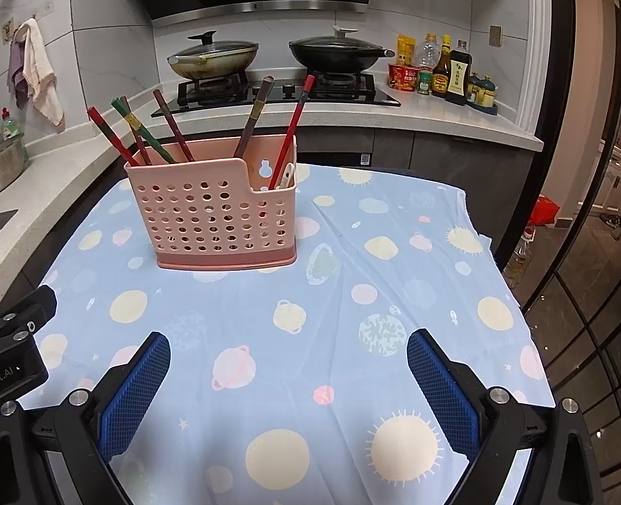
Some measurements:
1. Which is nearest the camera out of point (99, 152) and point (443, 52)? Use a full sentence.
Of point (99, 152) and point (443, 52), the lower depth value goes to point (99, 152).
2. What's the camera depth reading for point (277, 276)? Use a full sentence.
The estimated depth of point (277, 276) from the camera is 348 mm.
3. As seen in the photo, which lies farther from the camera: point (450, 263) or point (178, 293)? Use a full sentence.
For point (450, 263) versus point (178, 293), the deeper object is point (450, 263).
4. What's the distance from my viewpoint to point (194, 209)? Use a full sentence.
From the viewpoint of this photo, point (194, 209) is 298 mm away.
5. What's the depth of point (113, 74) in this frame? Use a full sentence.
Measured from the camera, point (113, 74) is 683 mm away.
